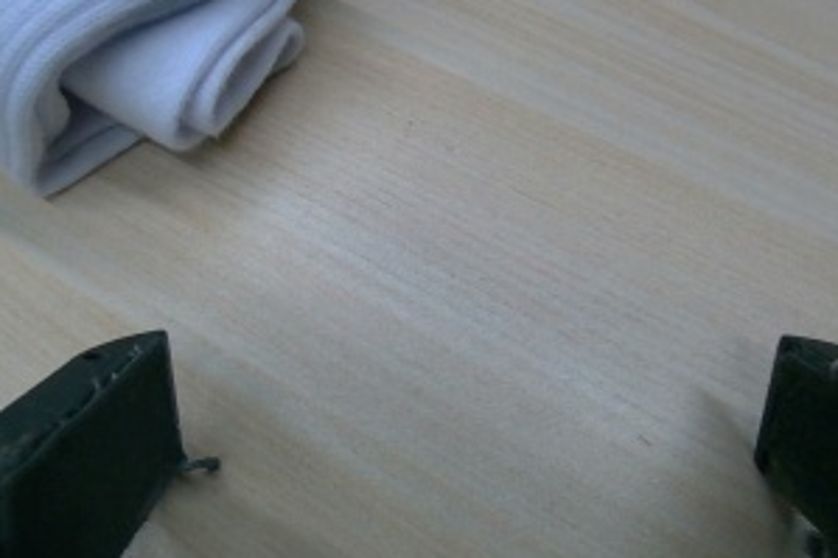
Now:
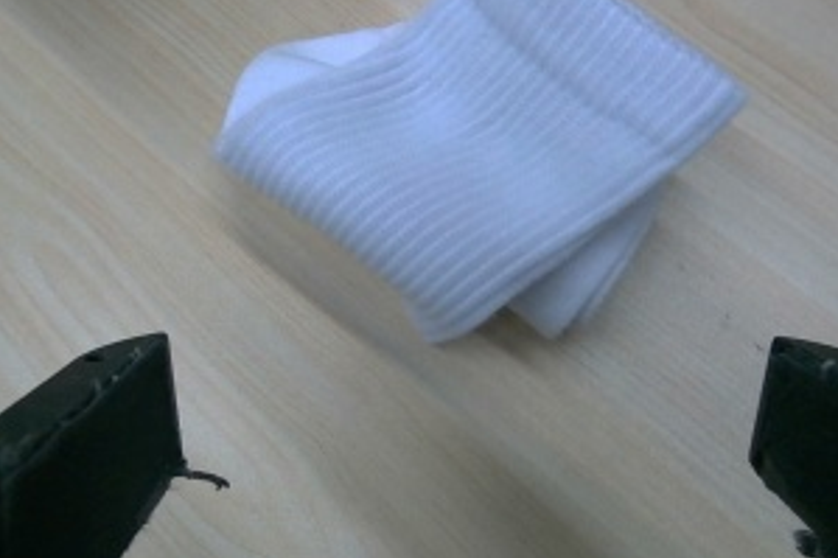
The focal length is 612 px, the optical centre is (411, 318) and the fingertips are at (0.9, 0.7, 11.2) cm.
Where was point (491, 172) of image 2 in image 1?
out of view
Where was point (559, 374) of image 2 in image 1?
[209, 211]
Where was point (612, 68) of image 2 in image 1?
out of view
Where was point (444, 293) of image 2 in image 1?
out of view
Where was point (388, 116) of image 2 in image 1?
out of view
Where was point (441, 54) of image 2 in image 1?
out of view
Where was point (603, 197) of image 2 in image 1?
out of view
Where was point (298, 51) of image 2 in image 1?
out of view
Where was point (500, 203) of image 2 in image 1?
out of view
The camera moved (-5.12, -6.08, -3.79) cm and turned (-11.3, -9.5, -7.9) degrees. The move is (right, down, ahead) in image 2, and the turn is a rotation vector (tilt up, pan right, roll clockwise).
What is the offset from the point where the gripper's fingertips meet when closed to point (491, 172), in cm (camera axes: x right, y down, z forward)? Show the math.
In image 1: out of view, so can't triangulate
Depth ≈ 13.5 cm
Right of the camera = (x - centre x) × depth / focal length = (491 - 411) × 13.5 / 612 = 1.8 cm
Down from the camera = (y - centre y) × depth / focal length = (172 - 318) × 13.5 / 612 = -3.2 cm
Offset = (right, down, depth) - fingertips = (1.8, -3.2, 13.5) - (0.9, 0.7, 11.2) = (0.9, -3.9, 2.3) cm
Between the fingers? no
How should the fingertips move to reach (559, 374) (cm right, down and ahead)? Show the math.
In image 1: (209, 211)
Lens distortion: small
With the camera's turn undone = (209, 211) rotated by (11.3, 9.5, 7.9) degrees = (333, 66)
Shift in y = 66 - 374 = -308 px
Pixels from centre = 66 - 318 = -252 px
Depth = (focal length × move down - pixels from centre × move ahead) / shift = (612 × (-6.08) - (-252) × (-3.79)) / (-308) = (-3720.96 - 955.08) / (-308) = -4676.04 / (-308) = 15.2 cm
Right of the camera = (x - centre x) × depth / focal length = (559 - 411) × 15.2 / 612 = 3.7 cm
Down from the camera = (y - centre y) × depth / focal length = (374 - 318) × 15.2 / 612 = 1.4 cm
Offset = (right, down, depth) - fingertips = (3.7, 1.4, 15.2) - (0.9, 0.7, 11.2) = (2.8, 0.7, 4.0) cm
Between the fingers? no
